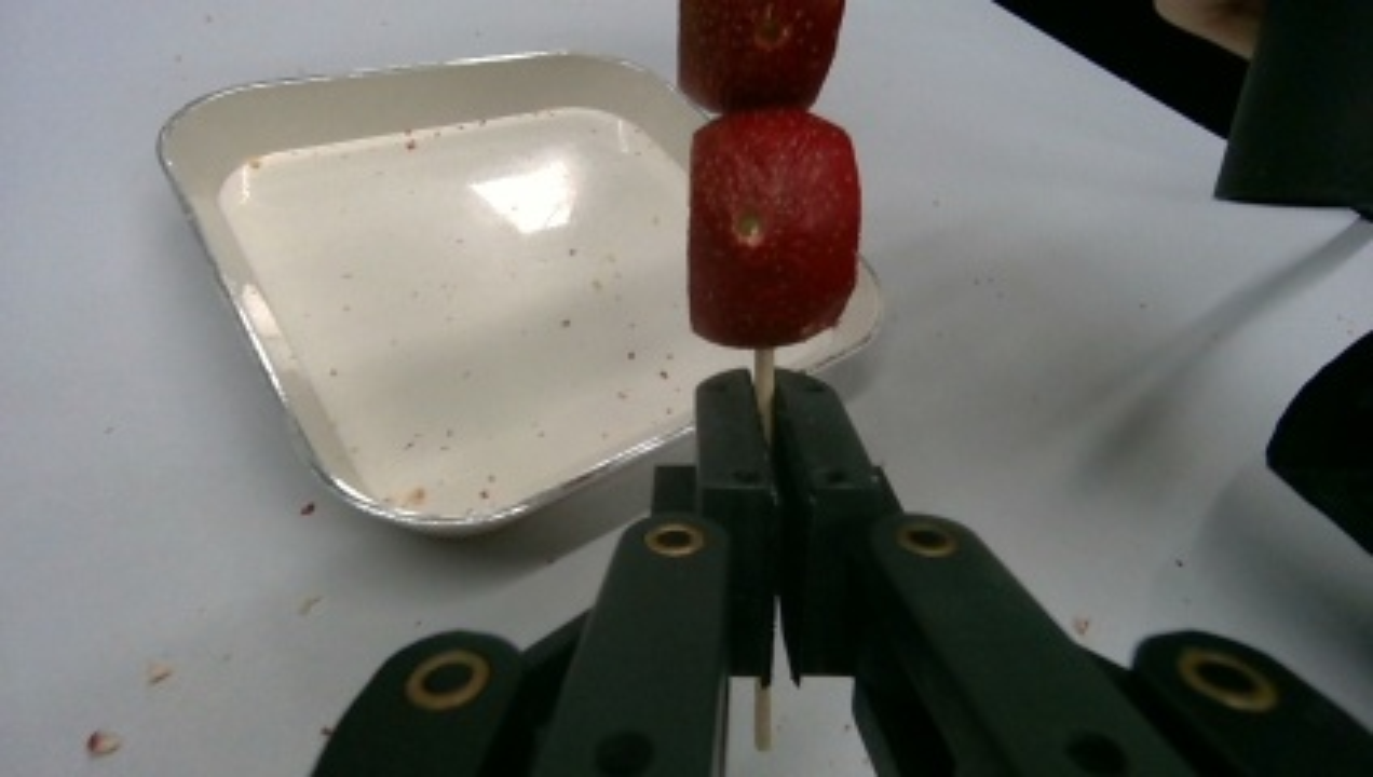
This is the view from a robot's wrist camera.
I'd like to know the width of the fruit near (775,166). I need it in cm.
2.0 cm

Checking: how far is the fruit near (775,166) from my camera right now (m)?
0.079 m

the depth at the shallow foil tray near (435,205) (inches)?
7.8 in

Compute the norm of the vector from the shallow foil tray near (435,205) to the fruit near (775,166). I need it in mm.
146 mm

